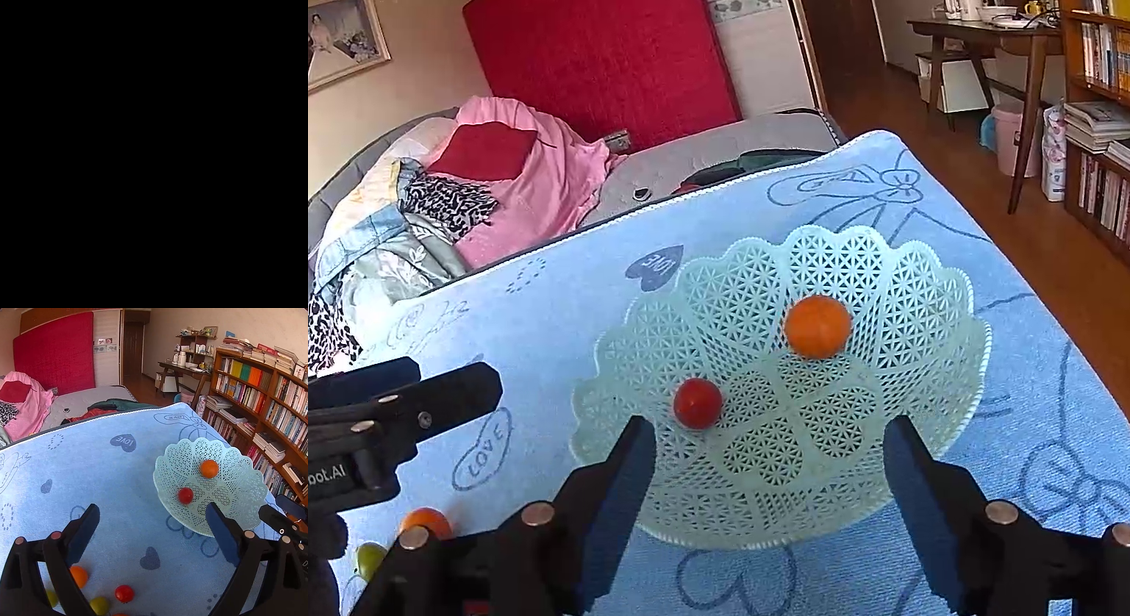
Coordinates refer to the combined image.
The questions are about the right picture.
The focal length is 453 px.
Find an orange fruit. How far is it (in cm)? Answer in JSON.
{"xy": [817, 327], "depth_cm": 25.8}
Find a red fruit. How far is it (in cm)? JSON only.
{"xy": [697, 404], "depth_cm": 24.8}
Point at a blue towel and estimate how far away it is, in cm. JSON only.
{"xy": [1028, 359], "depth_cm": 23.5}
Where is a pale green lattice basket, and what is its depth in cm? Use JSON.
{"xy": [889, 300], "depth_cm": 26.5}
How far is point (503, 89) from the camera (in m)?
2.725
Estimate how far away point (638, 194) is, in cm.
164.1
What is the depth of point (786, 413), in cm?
25.0
